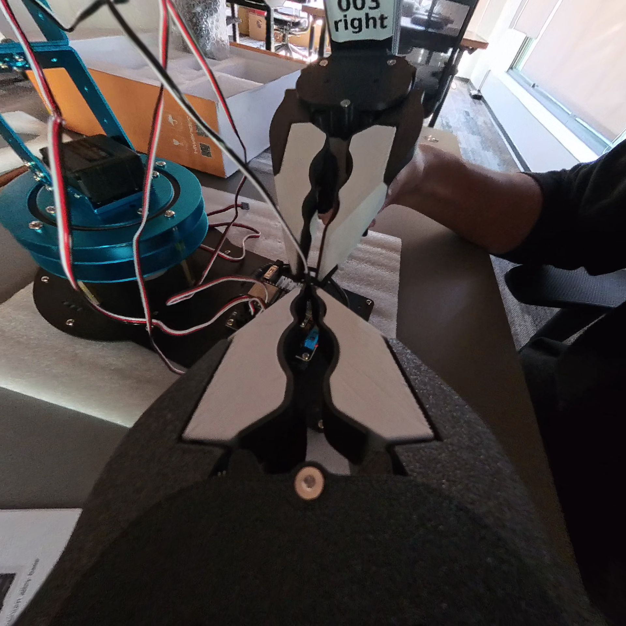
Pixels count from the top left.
Of the two, the bench @ [440, 305] and the spot at pixel [24, 463], which is closest to the camera?
Answer: That's the spot at pixel [24, 463].
Report the point-to-point distance between the bench @ [440, 305] and the spot at pixel [24, 463].
Answer: Best guess: 34.1 centimetres.
How far away does the spot at pixel [420, 116] sit from the point where this was shot?
Answer: 15.1 centimetres, roughly.
Ranking the spot at pixel [526, 154] and the spot at pixel [325, 364] by distance from the camera, which comes out farther?
Answer: It's the spot at pixel [526, 154].
How far is the spot at pixel [553, 211] from where the picture was taken?
Answer: 31.0 centimetres.
Tell me if the spot at pixel [148, 371] is nearer to the camera than 40 centimetres.
Answer: yes
How far away does the spot at pixel [448, 58] sit from the point where this was shot?
Answer: Approximately 168.2 centimetres.
